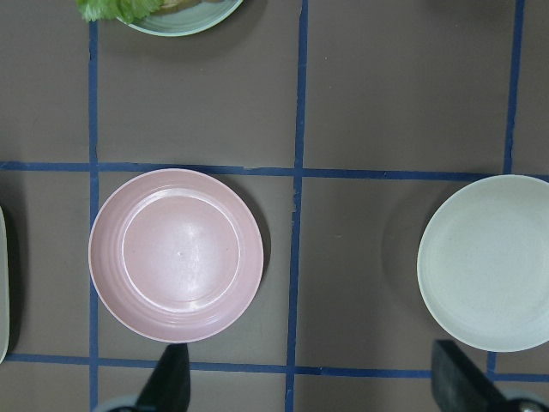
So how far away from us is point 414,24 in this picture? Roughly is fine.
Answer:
Somewhere near 46 cm.
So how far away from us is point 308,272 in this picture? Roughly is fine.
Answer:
Somewhere near 48 cm.
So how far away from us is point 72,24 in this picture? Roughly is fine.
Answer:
Somewhere near 46 cm.
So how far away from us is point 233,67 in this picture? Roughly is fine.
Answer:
Somewhere near 46 cm.
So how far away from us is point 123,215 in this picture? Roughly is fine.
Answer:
Somewhere near 47 cm.
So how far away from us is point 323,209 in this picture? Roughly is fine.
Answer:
Somewhere near 48 cm.
